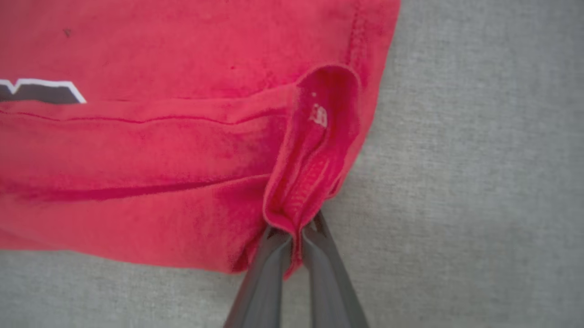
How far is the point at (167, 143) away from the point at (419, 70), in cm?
11.8 cm
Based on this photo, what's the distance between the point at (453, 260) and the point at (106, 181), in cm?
15.8 cm
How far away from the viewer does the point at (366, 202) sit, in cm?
9.7 cm
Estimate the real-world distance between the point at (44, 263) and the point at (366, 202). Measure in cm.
16.2 cm
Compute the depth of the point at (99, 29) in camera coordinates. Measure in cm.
10.4 cm
